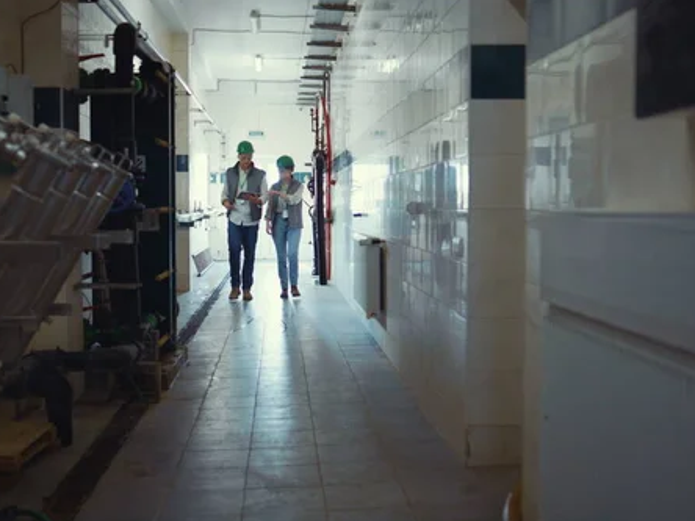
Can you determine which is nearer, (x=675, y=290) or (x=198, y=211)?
(x=675, y=290)

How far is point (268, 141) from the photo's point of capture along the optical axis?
13.9 meters

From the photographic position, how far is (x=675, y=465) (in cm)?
112

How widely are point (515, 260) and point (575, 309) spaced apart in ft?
4.98

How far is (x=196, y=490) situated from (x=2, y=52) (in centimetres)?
222

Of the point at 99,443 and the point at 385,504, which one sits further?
the point at 99,443

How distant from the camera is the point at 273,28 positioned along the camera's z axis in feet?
29.1

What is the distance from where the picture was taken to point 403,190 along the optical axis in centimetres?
435

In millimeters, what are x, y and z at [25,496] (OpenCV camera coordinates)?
(-1077, 792, 2652)

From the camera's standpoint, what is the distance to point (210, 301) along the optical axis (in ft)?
26.2

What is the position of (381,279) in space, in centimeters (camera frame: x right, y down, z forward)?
(21, 12, 510)

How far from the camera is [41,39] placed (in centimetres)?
380

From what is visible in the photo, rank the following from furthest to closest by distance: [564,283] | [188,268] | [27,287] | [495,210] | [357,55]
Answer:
[188,268] > [357,55] > [495,210] > [27,287] > [564,283]

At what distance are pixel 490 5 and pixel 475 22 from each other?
0.26 feet

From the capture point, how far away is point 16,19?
12.3 ft

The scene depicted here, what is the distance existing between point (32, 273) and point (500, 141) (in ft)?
5.43

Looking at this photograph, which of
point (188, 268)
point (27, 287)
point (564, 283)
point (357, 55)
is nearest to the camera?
point (564, 283)

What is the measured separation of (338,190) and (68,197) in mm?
6126

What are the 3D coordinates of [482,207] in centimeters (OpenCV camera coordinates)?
(48, -19, 292)

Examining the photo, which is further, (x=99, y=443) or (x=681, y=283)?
(x=99, y=443)

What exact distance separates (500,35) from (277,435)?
72.8 inches

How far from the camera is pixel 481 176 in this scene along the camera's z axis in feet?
9.57

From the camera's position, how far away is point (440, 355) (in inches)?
136
